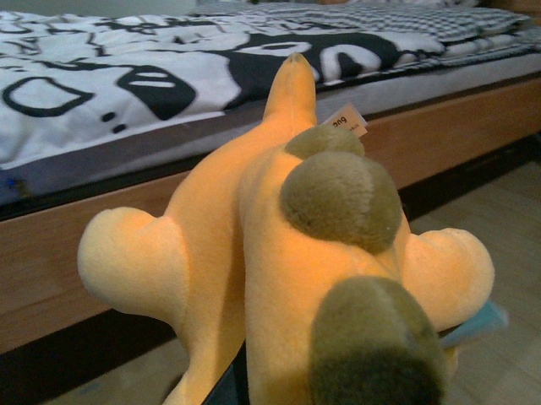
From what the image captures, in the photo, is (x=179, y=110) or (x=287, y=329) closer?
(x=287, y=329)

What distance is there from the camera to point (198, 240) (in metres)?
0.123

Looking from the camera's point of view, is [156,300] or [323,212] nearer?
[323,212]

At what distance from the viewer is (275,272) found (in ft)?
0.208

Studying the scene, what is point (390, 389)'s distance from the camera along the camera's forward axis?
0.146 ft

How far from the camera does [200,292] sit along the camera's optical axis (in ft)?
0.393

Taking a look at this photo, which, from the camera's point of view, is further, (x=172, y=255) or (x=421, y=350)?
(x=172, y=255)

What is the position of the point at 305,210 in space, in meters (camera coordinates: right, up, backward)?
(0.006, -0.001, -0.062)

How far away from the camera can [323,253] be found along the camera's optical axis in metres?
0.059

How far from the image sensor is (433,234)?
0.424 feet

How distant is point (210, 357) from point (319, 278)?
7.6 centimetres

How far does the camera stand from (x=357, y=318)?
0.049 metres

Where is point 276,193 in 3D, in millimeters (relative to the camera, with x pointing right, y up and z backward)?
(1, 3, -71)

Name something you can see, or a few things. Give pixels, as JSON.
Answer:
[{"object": "bed", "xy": [68, 254]}, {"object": "orange-yellow plush animal", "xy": [254, 245]}]

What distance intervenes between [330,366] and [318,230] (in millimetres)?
23

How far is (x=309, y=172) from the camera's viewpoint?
6.2 cm

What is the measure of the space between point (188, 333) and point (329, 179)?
0.291 ft

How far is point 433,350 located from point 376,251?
0.018 m
